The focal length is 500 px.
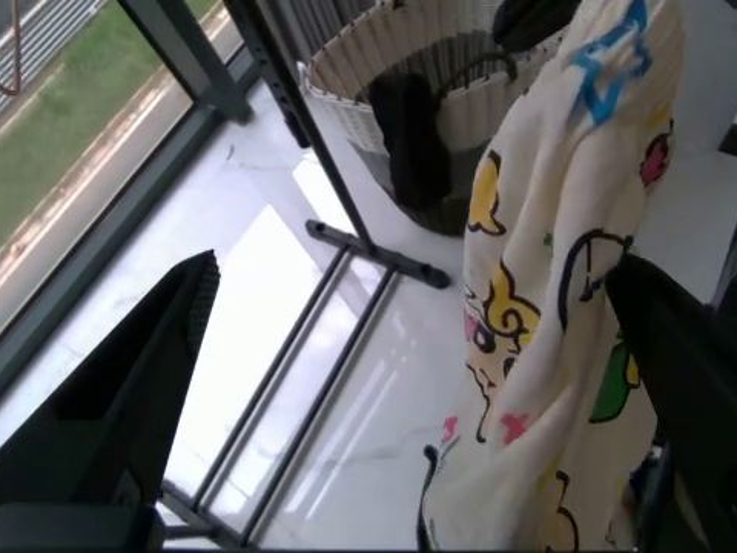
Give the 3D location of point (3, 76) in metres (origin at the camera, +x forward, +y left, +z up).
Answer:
(1.101, 0.814, 0.447)

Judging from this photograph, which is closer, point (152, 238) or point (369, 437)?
point (369, 437)

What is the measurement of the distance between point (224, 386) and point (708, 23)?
1611 millimetres

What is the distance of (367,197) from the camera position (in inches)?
54.56

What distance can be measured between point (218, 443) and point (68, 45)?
1014 millimetres

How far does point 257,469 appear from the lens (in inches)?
43.94

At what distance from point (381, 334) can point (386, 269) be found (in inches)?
6.69

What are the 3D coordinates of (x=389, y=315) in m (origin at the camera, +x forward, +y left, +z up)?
(1.210, -0.047, -0.095)

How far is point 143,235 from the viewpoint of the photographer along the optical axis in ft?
4.932

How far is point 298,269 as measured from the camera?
4.356 ft

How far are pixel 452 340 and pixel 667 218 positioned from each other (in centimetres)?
57.9

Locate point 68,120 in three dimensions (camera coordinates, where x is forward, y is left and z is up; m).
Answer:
(1.247, 0.758, 0.393)

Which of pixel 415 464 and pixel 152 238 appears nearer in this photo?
pixel 415 464

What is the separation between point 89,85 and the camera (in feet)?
4.125

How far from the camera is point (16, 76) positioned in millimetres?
1096

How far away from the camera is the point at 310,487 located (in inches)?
42.14

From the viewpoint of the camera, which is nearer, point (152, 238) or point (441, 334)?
point (441, 334)

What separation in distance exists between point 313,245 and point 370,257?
0.172m

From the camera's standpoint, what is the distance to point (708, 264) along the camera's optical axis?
1097 mm

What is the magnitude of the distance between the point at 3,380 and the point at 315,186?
0.995m

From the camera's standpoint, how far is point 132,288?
1427 mm
